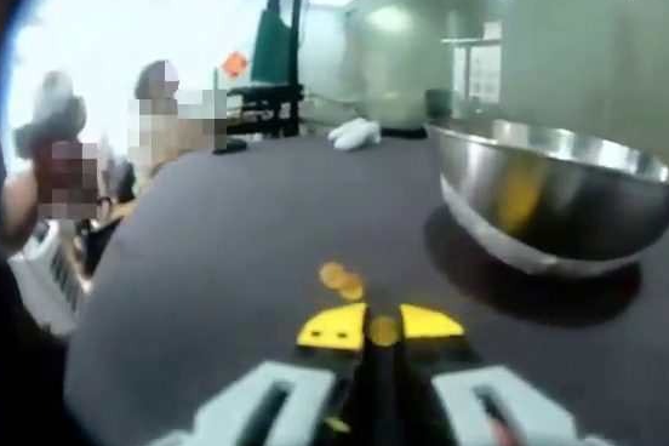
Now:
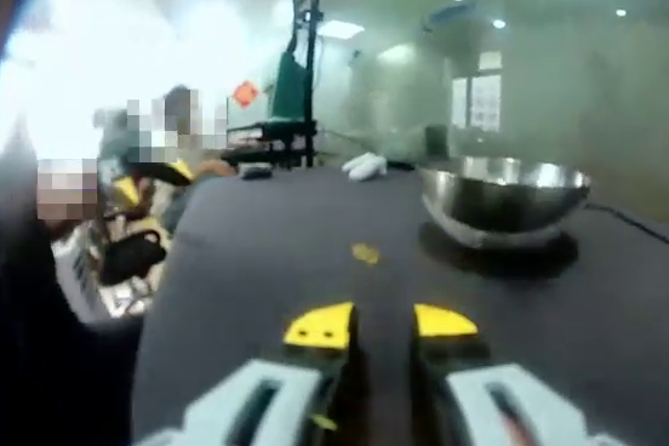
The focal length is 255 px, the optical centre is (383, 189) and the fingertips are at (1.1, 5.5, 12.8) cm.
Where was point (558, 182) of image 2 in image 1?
[626, 168]
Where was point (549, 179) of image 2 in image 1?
[615, 163]
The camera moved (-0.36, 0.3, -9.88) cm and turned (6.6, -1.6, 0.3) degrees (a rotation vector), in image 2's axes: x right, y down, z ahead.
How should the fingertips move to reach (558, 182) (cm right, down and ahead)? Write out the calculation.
Same point in image 1: (626, 168)
Lens distortion: too large to triangulate
Depth: about 26.3 cm
Right of the camera: about 21.7 cm
Down from the camera: about -0.8 cm
Offset = (right, down, depth) - fingertips = (21.7, -0.8, 26.3) - (1.1, 5.5, 12.8) = (20.6, -6.3, 13.5) cm
Would the fingertips close on that exact spot? no
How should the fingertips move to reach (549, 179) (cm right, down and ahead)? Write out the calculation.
Same point in image 1: (615, 163)
Lens distortion: too large to triangulate
Depth: about 28.0 cm
Right of the camera: about 21.6 cm
Down from the camera: about -1.2 cm
Offset = (right, down, depth) - fingertips = (21.6, -1.2, 28.0) - (1.1, 5.5, 12.8) = (20.5, -6.7, 15.2) cm
Would the fingertips close on that exact spot? no
